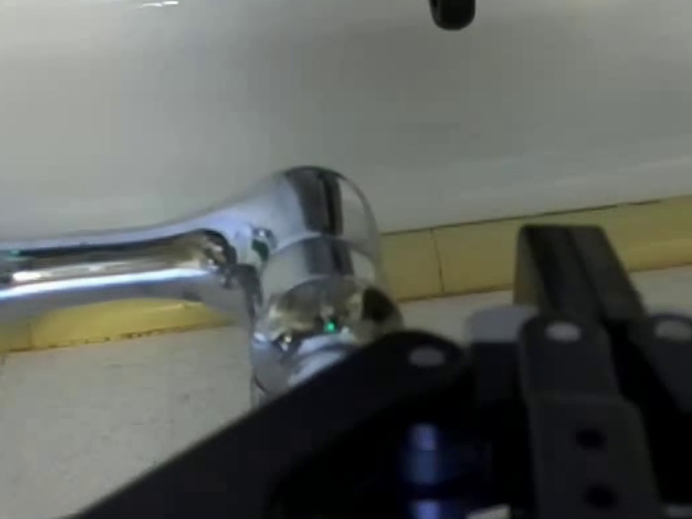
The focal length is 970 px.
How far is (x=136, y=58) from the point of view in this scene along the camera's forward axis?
1.559 feet

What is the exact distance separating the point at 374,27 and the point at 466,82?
5.5 centimetres

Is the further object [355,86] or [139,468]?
[355,86]

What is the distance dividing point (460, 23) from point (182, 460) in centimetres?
27.7

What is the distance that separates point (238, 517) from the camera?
0.094 m

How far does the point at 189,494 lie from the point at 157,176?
15.56 inches

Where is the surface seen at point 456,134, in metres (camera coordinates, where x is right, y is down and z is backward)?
(0.054, -0.062, -0.470)

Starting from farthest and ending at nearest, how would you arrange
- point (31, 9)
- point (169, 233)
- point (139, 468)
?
point (31, 9)
point (139, 468)
point (169, 233)

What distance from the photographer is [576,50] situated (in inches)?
19.22

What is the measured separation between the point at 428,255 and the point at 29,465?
0.576 feet

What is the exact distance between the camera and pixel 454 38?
488mm

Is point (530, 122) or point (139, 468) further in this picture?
point (530, 122)

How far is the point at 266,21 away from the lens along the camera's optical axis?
1.563 ft

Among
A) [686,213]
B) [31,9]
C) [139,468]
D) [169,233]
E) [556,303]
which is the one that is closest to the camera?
[556,303]

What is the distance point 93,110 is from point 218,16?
77 mm

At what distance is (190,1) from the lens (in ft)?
1.536

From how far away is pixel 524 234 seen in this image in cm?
16.4

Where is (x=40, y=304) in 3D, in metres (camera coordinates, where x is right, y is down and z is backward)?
(-0.061, 0.009, -0.199)

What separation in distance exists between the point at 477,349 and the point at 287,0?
0.372m

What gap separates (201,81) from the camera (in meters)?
0.479

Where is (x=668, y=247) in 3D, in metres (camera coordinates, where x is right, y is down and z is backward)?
(0.136, -0.005, -0.403)

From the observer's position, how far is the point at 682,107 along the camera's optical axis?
0.447 metres

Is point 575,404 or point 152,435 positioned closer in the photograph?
point 575,404
